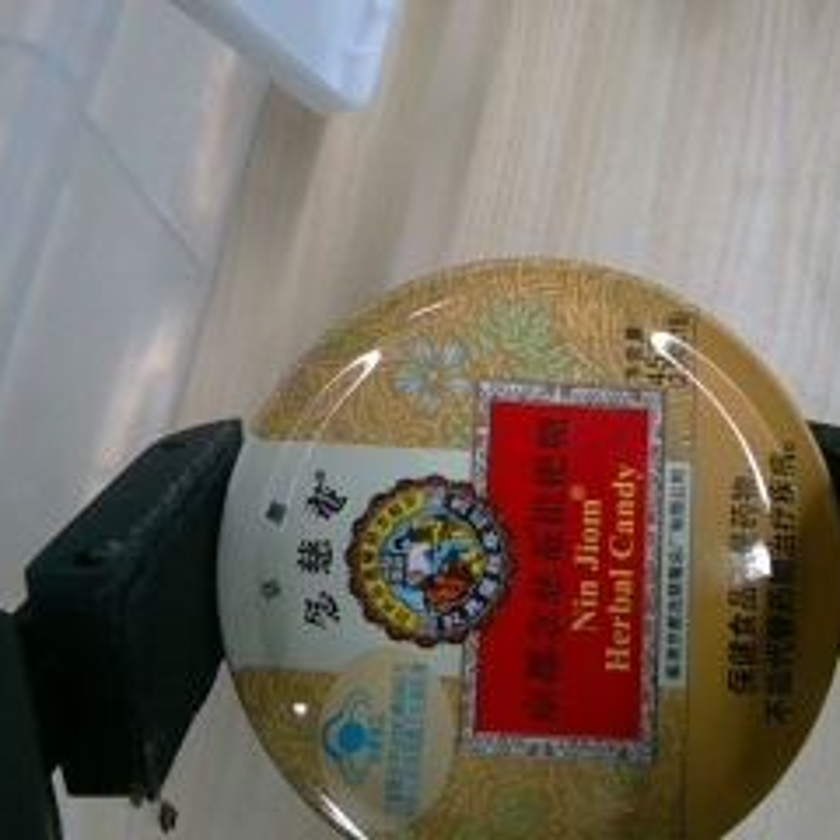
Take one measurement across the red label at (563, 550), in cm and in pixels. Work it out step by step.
Real span ≈ 3.5 cm
Edge pixels: (560, 737), (566, 404)
Span in the image = √((566 - 560)² + (737 - 404)²) = 333 px
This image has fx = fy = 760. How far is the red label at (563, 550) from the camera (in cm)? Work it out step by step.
Distance = focal length × real span / span in the image = 760 × 3.5 / 333 = 8.0 cm
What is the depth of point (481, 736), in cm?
8.0
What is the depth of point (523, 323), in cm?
8.4
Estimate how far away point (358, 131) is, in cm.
21.6
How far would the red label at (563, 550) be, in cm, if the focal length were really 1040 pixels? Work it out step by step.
Distance = focal length × real span / span in the image = 1040 × 3.5 / 333 = 10.9 cm
